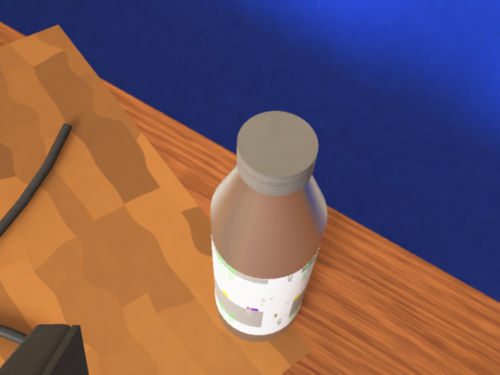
To line up with the point at (x=33, y=206), the gripper must shift left.
Depth-wise, along the approach, the point at (x=349, y=357) lies in front of the fingers by 16.8 cm.
To reach the bottle seen at (x=266, y=226), the hand has to go left.
The lateral and vertical move bringing the gripper in line with the point at (x=278, y=149) is 0.5 cm left and 1.9 cm up.
To point right at the point at (x=349, y=357), I need to shift 3.4 cm right and 13.7 cm down.
The fingertips would come level with the bottle seen at (x=266, y=226) after a forward move of 9.6 cm.
